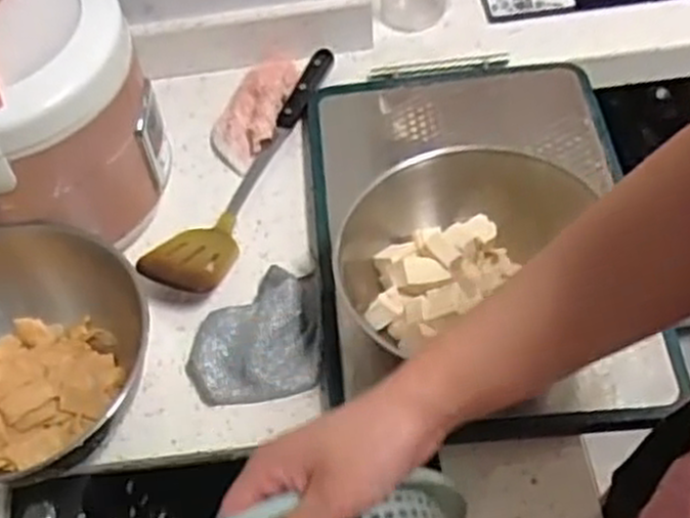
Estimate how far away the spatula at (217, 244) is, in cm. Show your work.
Opposite edges: (334, 56), (145, 278)
Real size: about 29.8 cm
Apparent size = sqrt((334 - 145)^2 + (278 - 56)^2) = 292 px
Focal length: about 810 px
Distance = focal length * real size / apparent size = 810 * 29.8 / 292 = 82.7 cm
